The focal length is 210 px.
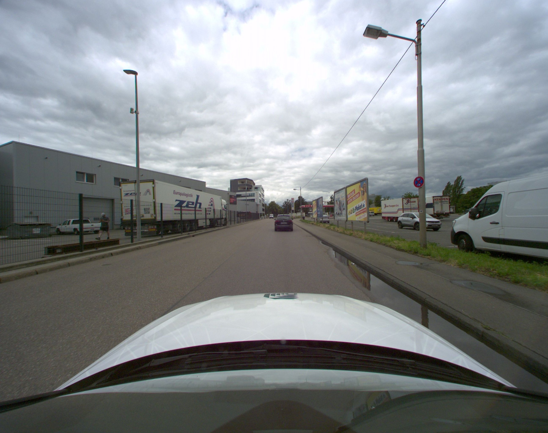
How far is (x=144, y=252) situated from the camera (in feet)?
29.0

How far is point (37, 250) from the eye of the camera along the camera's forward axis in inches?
356

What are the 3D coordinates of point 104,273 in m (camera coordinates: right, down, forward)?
(-4.68, 1.55, 5.52)

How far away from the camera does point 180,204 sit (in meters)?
17.6

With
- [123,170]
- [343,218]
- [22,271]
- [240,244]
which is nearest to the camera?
[22,271]

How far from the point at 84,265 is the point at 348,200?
49.8ft

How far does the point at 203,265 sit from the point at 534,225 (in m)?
9.22

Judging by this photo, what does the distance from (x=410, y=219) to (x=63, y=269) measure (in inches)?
885

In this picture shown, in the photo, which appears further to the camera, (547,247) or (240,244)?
(240,244)

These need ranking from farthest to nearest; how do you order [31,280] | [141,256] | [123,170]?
[123,170] → [141,256] → [31,280]

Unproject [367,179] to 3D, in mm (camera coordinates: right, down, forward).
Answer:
(5522, -2142, 12566)

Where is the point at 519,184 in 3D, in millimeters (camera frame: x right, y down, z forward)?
(6858, -870, 5805)

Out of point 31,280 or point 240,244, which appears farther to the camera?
point 240,244

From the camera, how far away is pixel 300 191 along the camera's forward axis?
1958 inches

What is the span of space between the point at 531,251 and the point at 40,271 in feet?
43.5

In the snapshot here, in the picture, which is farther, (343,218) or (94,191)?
(94,191)

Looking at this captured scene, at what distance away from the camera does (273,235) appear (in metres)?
15.2

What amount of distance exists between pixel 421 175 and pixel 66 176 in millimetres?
36145

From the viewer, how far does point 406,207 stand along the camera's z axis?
33.2 m

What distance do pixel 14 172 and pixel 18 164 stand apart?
894 millimetres

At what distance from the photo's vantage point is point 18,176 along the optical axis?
71.3 ft

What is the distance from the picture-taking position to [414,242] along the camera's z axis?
8.32 meters

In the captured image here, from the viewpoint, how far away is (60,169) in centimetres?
2482
